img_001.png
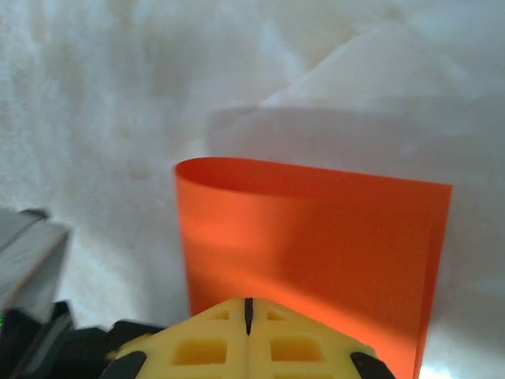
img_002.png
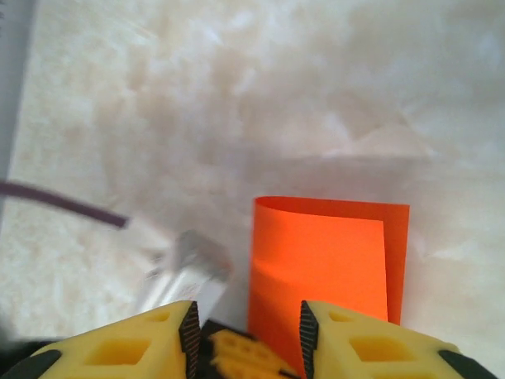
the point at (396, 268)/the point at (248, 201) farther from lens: The point at (248, 201)
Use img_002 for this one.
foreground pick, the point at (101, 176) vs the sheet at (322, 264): The sheet at (322, 264)
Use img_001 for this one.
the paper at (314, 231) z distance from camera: 103 mm
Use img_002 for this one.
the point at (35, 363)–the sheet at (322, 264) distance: 149 mm
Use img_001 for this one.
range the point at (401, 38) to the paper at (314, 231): 60 mm
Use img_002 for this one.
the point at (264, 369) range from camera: 188 mm
